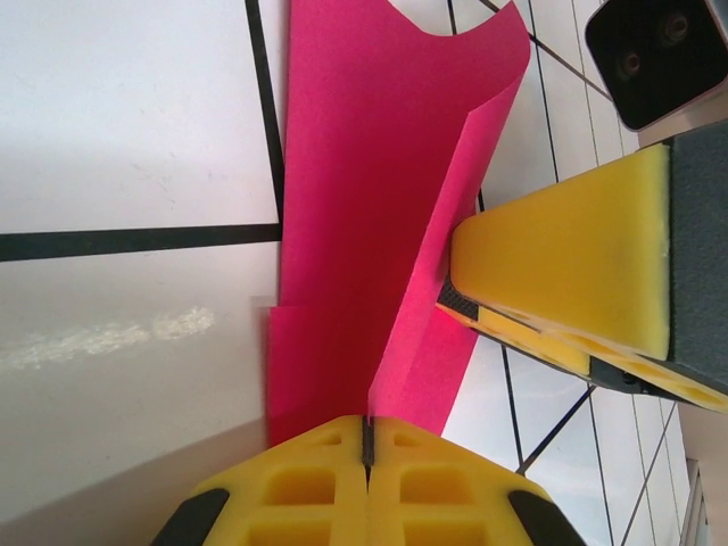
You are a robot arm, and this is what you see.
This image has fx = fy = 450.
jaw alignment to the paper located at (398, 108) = Right 0.8 cm / up 5.9 cm
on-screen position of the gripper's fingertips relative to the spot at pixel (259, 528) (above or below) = Above
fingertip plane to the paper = 6.0 cm
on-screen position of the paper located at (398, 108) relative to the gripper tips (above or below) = Above
